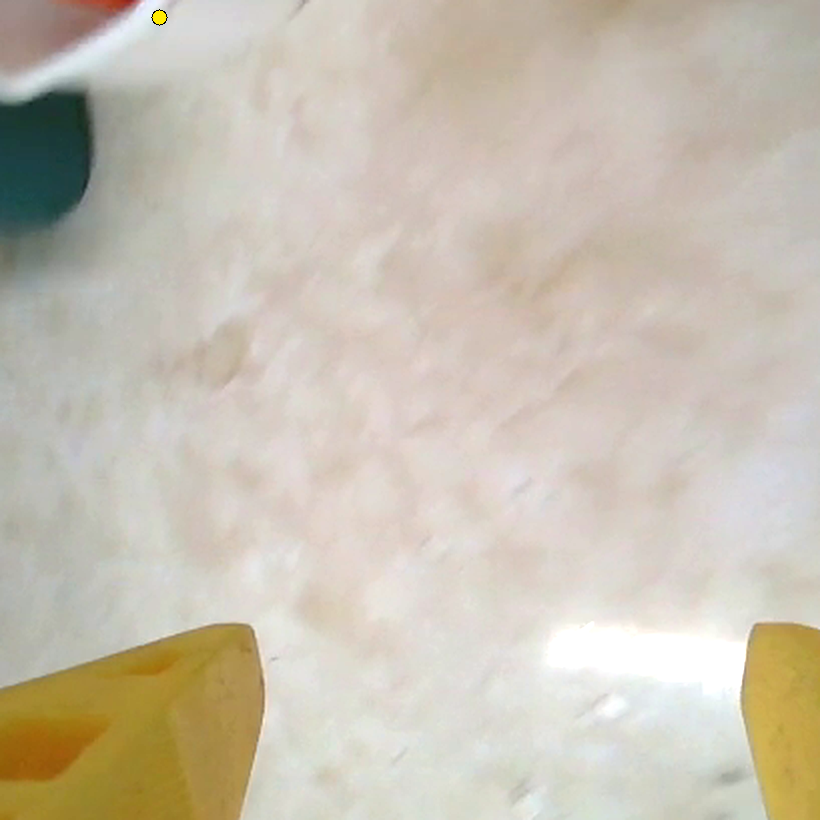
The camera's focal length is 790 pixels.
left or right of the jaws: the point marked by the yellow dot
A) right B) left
B
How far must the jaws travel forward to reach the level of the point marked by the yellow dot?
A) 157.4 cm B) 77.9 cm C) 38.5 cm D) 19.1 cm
D
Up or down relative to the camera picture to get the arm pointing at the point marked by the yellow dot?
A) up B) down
A
